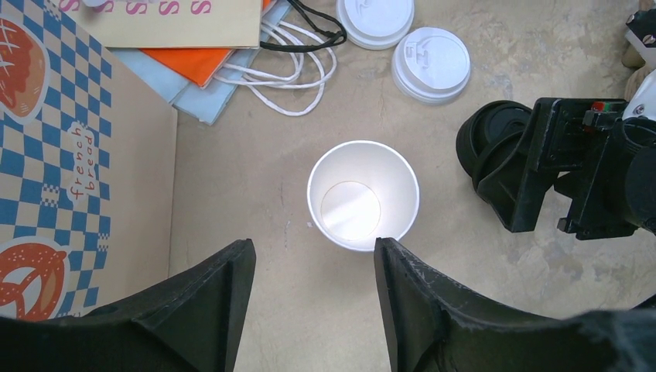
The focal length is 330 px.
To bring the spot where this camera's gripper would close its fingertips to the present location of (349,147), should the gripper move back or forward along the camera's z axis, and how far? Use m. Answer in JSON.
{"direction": "forward", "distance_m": 0.120}

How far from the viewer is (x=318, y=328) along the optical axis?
0.323 m

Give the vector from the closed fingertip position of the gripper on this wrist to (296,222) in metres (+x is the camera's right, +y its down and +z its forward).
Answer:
(-0.030, 0.009, 0.194)

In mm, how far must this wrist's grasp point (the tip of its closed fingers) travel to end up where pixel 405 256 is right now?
48

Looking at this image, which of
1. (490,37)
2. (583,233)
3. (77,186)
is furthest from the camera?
(490,37)

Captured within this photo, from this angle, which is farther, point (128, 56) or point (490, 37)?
point (490, 37)

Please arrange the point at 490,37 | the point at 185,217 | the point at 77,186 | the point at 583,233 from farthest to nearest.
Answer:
the point at 490,37
the point at 185,217
the point at 583,233
the point at 77,186

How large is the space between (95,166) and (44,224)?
0.187ft

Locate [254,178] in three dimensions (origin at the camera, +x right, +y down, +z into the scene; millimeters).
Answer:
(-82, -11, 348)

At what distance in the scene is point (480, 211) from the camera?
14.10 inches

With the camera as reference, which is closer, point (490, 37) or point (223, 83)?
point (223, 83)

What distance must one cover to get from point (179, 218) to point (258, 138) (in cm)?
11.5

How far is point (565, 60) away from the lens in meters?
0.405

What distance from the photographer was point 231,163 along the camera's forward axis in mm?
350

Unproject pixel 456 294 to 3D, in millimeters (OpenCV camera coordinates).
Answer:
(31, 26, 83)

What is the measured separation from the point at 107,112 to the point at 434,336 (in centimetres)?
26.6

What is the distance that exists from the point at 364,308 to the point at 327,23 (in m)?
0.320

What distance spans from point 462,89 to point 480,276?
0.207 m

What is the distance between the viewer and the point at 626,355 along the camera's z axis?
0.031 m

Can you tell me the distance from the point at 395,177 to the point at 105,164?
221 millimetres

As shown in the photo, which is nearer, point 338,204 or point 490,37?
point 338,204

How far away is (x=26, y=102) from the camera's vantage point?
17.2cm

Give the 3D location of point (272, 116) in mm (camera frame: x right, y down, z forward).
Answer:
(-66, -79, 364)

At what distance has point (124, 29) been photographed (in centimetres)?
34.5

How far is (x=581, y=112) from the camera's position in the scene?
216mm

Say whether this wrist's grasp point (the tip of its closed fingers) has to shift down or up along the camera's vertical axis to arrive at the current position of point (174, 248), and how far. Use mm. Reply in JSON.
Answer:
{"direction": "down", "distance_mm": 34}

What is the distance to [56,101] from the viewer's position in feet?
0.630
